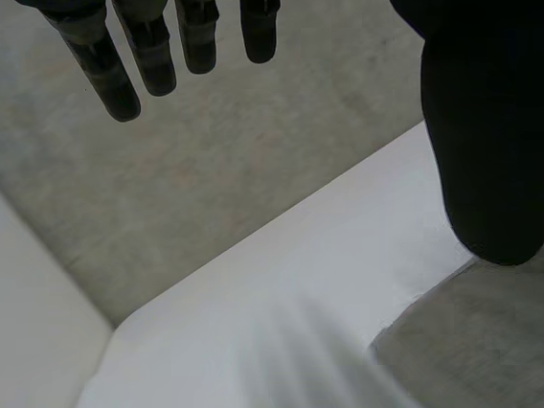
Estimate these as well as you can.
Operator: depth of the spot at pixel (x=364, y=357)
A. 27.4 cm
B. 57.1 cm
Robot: A
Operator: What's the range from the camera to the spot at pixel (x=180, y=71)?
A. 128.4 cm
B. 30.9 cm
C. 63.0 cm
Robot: C
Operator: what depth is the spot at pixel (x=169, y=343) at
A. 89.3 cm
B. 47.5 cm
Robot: B
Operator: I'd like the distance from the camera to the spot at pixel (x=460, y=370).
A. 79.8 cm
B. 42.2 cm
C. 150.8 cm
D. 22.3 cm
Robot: D
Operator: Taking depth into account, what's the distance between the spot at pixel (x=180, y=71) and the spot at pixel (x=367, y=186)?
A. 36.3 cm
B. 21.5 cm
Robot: A
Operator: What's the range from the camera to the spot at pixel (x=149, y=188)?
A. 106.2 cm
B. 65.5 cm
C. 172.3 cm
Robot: B
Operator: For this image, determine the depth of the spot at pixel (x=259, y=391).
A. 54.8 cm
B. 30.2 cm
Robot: B
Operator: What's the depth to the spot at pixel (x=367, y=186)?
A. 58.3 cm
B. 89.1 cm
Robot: A
